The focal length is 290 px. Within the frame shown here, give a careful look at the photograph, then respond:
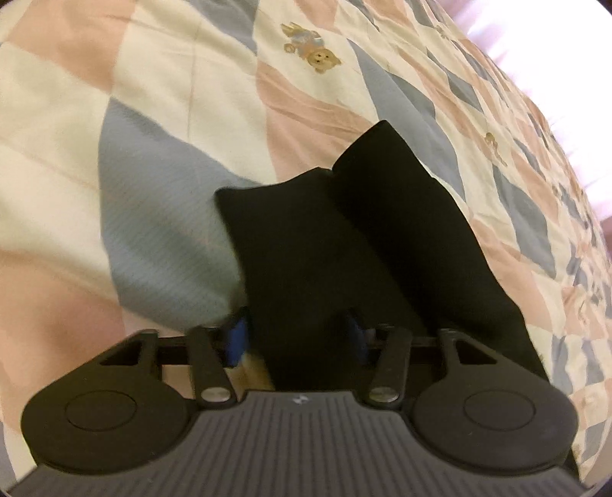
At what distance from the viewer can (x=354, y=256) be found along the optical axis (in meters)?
0.17

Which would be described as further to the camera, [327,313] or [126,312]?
[327,313]

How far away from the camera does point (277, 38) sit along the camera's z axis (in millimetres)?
226

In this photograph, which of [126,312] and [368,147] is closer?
[126,312]

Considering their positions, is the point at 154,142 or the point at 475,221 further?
the point at 475,221

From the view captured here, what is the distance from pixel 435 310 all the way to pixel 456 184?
0.19 m

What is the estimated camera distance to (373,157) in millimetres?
167

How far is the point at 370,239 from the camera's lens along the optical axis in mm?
178

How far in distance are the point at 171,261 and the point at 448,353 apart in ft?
0.42

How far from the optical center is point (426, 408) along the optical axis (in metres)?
0.05

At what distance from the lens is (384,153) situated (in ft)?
0.54

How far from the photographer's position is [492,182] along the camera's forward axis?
1.077 feet

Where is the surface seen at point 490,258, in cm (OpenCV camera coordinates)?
(21.1, 1.7, 27.0)

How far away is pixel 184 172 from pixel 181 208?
0.078ft

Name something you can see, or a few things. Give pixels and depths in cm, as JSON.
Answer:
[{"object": "patchwork quilt", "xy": [153, 214], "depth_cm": 13.6}, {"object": "trousers", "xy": [306, 237], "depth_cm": 16.3}]

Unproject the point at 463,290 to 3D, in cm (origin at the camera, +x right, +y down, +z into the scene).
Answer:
(9.7, 2.8, 15.0)

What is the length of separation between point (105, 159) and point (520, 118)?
0.86 m

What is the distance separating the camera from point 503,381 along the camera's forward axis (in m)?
0.06
